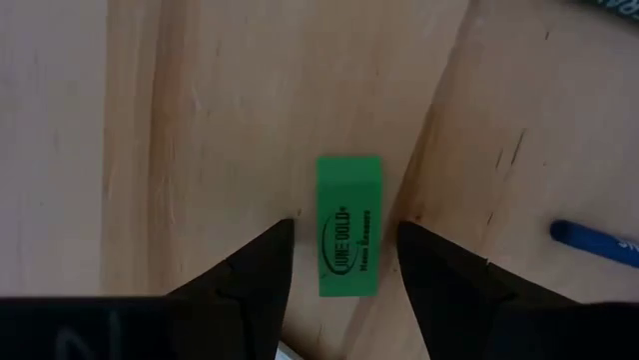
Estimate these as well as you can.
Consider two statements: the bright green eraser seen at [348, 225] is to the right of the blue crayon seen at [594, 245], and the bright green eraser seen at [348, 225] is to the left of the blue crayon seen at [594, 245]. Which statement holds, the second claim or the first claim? The second claim.
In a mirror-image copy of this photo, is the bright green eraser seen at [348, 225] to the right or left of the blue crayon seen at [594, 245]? Right.
